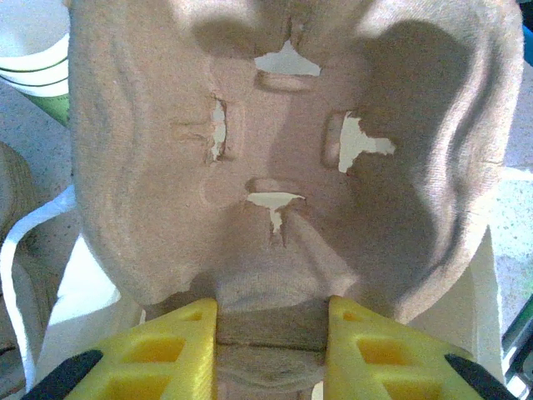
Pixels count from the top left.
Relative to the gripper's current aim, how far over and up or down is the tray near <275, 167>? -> It needs 0.0 inches right and 1.1 inches up.
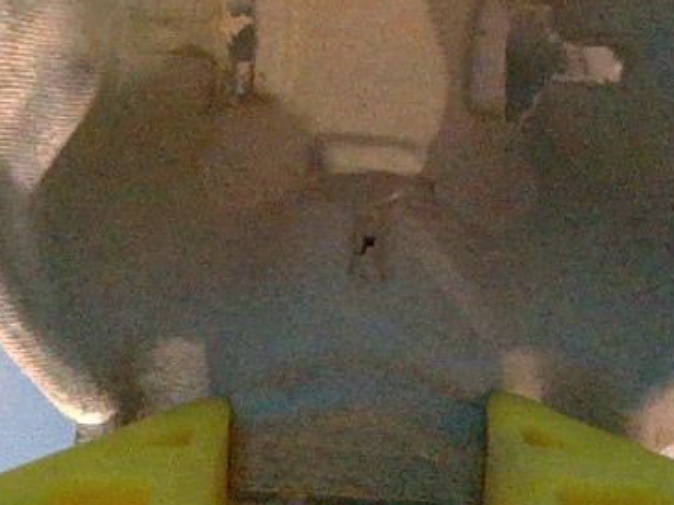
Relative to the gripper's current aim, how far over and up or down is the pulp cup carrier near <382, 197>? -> It needs 0.2 inches right and 0.6 inches up.
